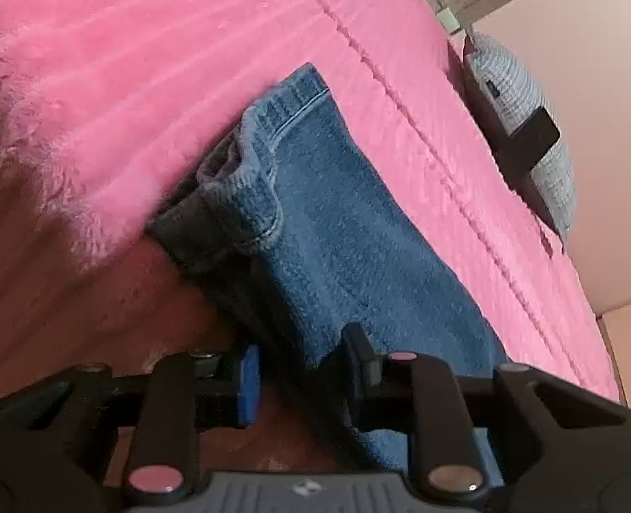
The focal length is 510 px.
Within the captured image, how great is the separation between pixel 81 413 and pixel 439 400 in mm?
63

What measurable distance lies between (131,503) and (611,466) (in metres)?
0.067

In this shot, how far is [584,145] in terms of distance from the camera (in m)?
1.386

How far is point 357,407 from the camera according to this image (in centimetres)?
10.6

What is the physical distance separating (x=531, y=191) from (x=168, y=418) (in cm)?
96.7

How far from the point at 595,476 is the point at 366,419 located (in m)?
0.054

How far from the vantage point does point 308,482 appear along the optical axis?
0.213 feet

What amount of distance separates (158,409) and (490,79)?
0.900 metres

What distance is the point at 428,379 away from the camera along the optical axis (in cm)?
9.7

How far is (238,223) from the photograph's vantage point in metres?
0.137

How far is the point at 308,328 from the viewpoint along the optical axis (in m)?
0.146

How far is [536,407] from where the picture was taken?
0.263ft

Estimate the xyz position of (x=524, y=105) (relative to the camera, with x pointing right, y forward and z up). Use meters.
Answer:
(0.391, 0.869, 0.276)

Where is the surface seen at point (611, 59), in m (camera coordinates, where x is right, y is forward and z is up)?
(0.859, 1.219, 0.556)

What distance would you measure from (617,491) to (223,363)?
0.081 metres

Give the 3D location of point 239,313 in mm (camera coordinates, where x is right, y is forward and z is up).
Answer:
(-22, 147, -17)

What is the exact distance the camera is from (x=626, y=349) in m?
1.552

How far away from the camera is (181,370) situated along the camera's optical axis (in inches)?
3.91
